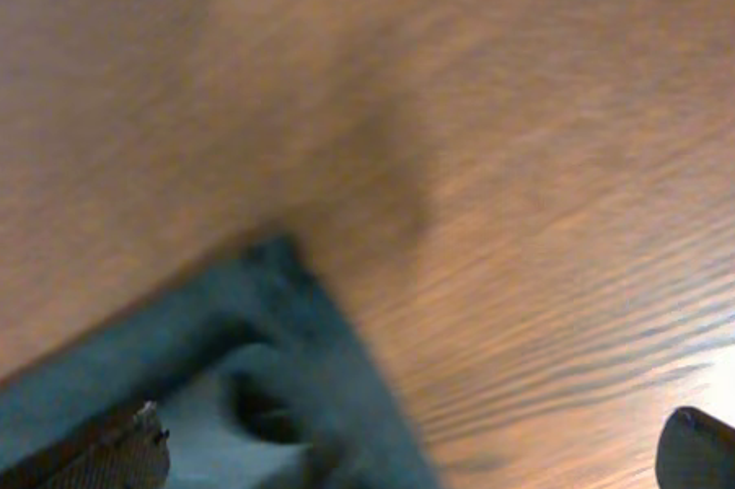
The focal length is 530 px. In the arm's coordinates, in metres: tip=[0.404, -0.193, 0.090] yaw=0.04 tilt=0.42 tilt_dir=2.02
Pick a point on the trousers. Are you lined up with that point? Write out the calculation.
Trousers: at (248, 395)
Where the gripper would land: (460, 323)
Error right in the image ≈ -0.083 m
Error up in the image ≈ -0.033 m
Image right, in the arm's axes = (cos(yaw), sin(yaw)) = (cos(0.04), sin(0.04)) = (0.999, 0.040)
Image up, in the arm's axes = (-sin(yaw), cos(yaw)) = (-0.040, 0.999)
Move = error right · image right + error up · image up = -0.083 · (0.999, 0.040) + (-0.033) · (-0.040, 0.999) = (-0.082, -0.036) m
Target = tip + move = (0.404, -0.193) + (-0.082, -0.036) = (0.322, -0.229) m
Distance to move = √((-0.082)² + (-0.036)²) = 0.090 m
Lined up (within 0.02 m)? 0.090 ≥ 0.02, so no
